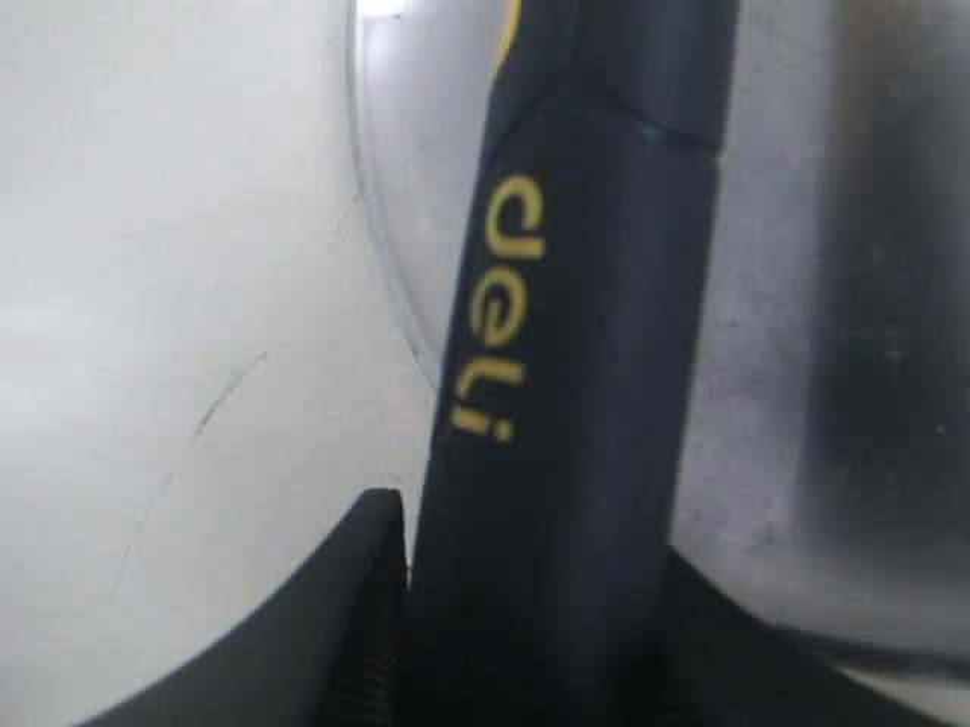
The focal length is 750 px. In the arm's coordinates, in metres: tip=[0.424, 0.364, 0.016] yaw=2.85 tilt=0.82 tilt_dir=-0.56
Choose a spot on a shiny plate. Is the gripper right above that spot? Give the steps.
Shiny plate: pixel (851, 303)
Spot straight below the gripper: (623, 490)
Error right in the picture: about 0.037 m
Error up in the picture: about 0.040 m
Picture right, in the arm's axes = (cos(yaw), sin(yaw)) = (cos(2.85), sin(2.85)) = (-0.958, 0.287)
Picture up, in the arm's axes = (-sin(yaw), cos(yaw)) = (-0.287, -0.958)
Move = error right * picture right + error up * picture up = 0.037 * (-0.958, 0.287) + 0.040 * (-0.287, -0.958) = (-0.047, -0.028) m
Target = tip + move = (0.424, 0.364) + (-0.047, -0.028) = (0.377, 0.336) m
Length of the move = sqrt((-0.047)^2 + (-0.028)^2) = 0.055 m
Lined up (within 0.02 m)? 0.055 >= 0.02, so no
